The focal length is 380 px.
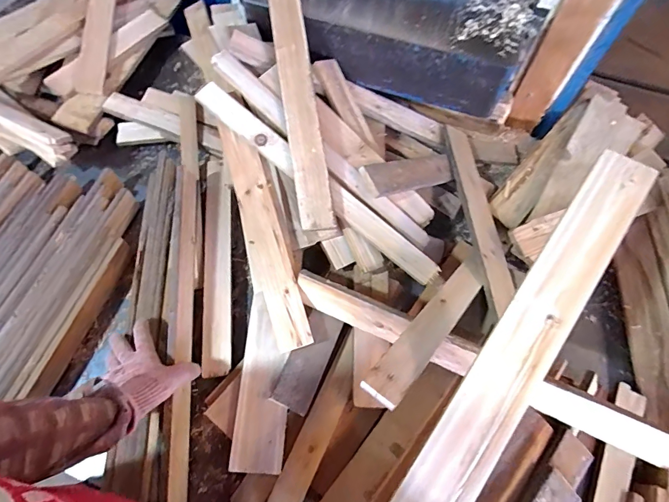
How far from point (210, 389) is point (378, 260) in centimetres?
36.8

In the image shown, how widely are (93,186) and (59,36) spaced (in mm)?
409

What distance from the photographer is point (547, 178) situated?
2.661 ft

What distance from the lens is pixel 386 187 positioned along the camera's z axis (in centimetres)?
66.4

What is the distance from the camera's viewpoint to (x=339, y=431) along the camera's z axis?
0.625 metres

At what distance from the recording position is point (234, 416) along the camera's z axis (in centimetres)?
61.1

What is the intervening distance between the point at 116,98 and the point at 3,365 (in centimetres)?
58.8

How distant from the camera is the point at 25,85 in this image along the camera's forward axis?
2.993ft

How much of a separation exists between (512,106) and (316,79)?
1.483ft

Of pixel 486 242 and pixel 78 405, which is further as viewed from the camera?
pixel 486 242

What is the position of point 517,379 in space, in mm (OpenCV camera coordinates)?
(212, 149, 442)

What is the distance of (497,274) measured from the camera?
0.657 metres

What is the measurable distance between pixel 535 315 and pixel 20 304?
2.647ft

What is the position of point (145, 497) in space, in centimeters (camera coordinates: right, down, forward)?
(-26.3, 34.2, 53.1)

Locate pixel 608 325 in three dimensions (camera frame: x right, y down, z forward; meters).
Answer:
(0.524, 0.142, 0.728)

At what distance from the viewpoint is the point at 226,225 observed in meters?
0.765

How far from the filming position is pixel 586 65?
0.788 meters

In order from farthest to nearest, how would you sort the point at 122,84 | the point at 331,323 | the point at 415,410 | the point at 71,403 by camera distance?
1. the point at 122,84
2. the point at 331,323
3. the point at 415,410
4. the point at 71,403

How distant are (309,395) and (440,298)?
0.261 metres

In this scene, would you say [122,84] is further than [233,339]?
Yes

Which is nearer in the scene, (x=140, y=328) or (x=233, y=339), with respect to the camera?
(x=140, y=328)

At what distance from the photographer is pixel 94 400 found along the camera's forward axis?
46.5 cm

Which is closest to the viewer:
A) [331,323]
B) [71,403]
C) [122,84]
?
[71,403]
